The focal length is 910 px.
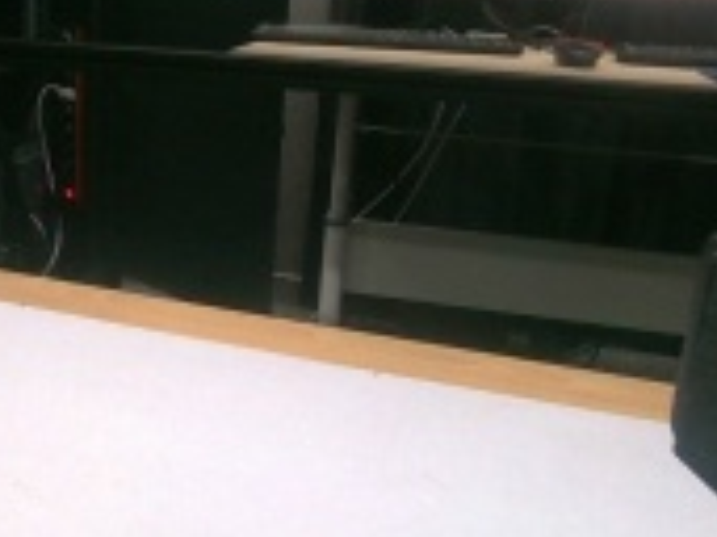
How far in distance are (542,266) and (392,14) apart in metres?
0.652

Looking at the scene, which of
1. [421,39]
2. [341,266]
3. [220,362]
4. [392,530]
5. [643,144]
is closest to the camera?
[392,530]

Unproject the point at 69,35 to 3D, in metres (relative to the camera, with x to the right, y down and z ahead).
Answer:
(-0.726, -0.589, 2.190)

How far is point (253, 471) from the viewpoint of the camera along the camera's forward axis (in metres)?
0.360

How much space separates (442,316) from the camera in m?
2.254

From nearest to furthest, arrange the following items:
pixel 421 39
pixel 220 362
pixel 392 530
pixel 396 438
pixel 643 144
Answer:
pixel 392 530
pixel 396 438
pixel 220 362
pixel 421 39
pixel 643 144

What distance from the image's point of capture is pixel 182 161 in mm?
2185

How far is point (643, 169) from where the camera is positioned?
2.259 metres

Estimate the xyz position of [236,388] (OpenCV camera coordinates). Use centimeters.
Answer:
(-5.7, 5.6, 42.7)

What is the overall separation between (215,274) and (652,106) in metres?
1.277

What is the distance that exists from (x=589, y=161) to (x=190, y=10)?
998 mm

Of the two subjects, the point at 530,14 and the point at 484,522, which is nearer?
the point at 484,522

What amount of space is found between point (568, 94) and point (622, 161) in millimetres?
1177

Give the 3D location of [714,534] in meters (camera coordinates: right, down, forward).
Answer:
(0.122, 0.093, 0.362)

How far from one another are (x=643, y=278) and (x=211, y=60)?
1.004 meters

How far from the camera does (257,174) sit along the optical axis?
82.10 inches

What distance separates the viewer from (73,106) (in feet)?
7.246

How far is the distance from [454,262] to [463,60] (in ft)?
1.776

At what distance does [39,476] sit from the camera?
0.334 meters

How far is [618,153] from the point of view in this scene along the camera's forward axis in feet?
7.316

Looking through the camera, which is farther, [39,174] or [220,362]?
[39,174]

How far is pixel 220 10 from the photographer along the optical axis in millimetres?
2013

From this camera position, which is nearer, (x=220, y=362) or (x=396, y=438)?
(x=396, y=438)
